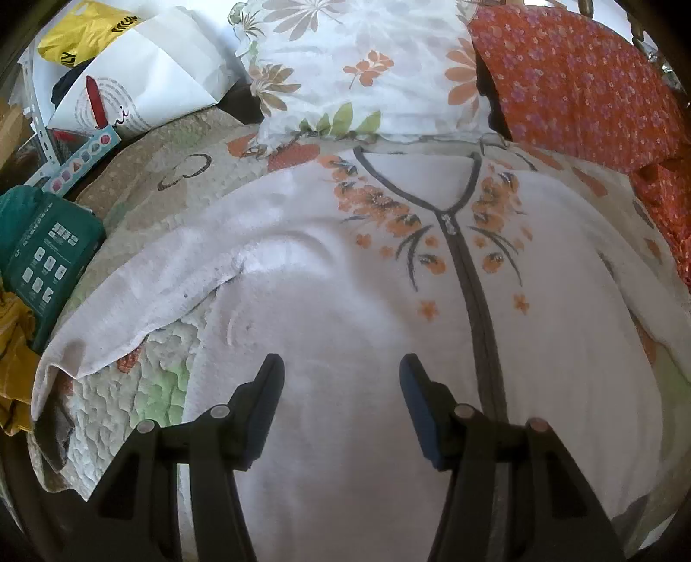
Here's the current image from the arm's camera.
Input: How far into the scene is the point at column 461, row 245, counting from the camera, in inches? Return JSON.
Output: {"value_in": 9.1}
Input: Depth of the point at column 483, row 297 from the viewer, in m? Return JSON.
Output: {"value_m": 0.195}
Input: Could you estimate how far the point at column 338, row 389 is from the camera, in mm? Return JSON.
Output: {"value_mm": 167}
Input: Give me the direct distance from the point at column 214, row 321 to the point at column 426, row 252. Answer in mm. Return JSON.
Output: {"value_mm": 194}
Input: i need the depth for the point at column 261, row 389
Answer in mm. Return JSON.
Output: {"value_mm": 87}
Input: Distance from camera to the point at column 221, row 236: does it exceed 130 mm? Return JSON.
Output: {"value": true}
